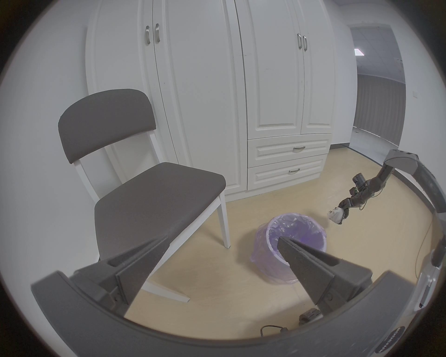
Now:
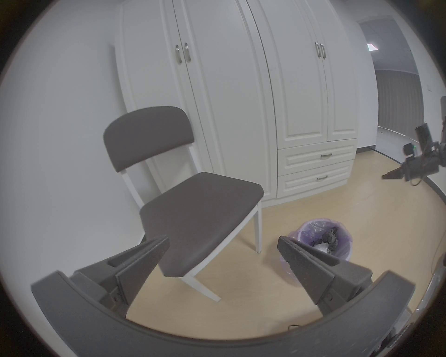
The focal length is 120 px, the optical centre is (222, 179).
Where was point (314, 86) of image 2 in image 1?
[290, 77]
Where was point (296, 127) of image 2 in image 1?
[268, 117]
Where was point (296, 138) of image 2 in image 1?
[267, 129]
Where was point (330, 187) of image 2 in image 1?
[302, 181]
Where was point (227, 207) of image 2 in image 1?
[182, 200]
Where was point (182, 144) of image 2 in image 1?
[142, 131]
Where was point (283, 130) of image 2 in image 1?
[254, 120]
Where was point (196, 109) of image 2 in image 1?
[160, 93]
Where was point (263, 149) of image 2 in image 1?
[232, 138]
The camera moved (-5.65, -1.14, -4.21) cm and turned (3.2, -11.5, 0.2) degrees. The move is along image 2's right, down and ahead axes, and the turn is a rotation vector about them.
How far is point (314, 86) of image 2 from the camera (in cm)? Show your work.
In image 1: (290, 77)
Lens distortion: too large to triangulate
Estimated depth ≈ 48.3 cm
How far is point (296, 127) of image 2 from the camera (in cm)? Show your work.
In image 1: (268, 117)
Lens distortion: too large to triangulate
Estimated depth ≈ 60.4 cm
